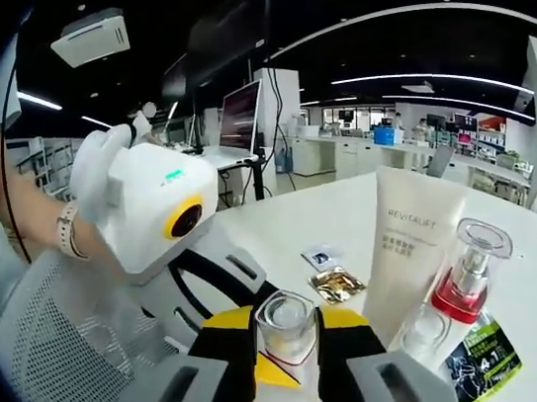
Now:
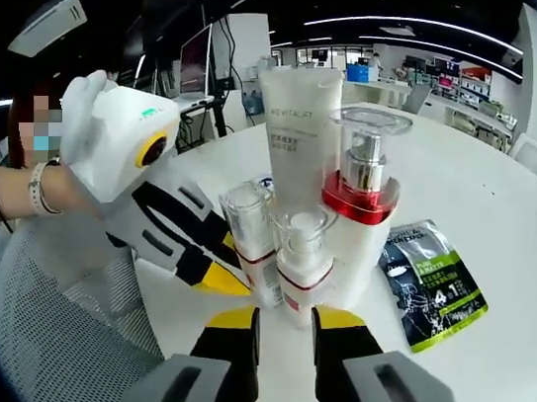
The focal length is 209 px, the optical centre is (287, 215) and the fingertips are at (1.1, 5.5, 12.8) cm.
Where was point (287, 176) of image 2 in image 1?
[395, 277]
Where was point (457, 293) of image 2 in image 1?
[498, 358]
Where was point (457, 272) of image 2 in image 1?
[497, 339]
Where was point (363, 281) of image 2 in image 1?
[437, 364]
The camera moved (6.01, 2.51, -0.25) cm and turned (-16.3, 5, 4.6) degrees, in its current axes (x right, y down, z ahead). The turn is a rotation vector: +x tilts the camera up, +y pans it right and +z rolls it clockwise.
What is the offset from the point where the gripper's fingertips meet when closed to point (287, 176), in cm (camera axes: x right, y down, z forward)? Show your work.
Match in image 1: (395, 277)
Lens distortion: too large to triangulate
Depth by eye ≈ 13.6 cm
Right of the camera = (x − centre x) × depth / focal length = (287 − 287) × 13.6 / 209 = 0.0 cm
Down from the camera = (y − centre y) × depth / focal length = (176 − 215) × 13.6 / 209 = -2.5 cm
Offset = (right, down, depth) − fingertips = (0.0, -2.5, 13.6) − (1.1, 5.5, 12.8) = (-1.1, -8.0, 0.8) cm
If I closed now, would that point be between the fingertips? no
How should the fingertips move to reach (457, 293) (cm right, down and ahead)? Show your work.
Match in image 1: (498, 358)
Lens distortion: too large to triangulate
Depth by eye ≈ 15.8 cm
Right of the camera ≈ 18.5 cm
Down from the camera ≈ 8.6 cm
Offset = (right, down, depth) − fingertips = (18.5, 8.6, 15.8) − (1.1, 5.5, 12.8) = (17.4, 3.1, 3.0) cm
If I closed now, would that point be between the fingertips? no
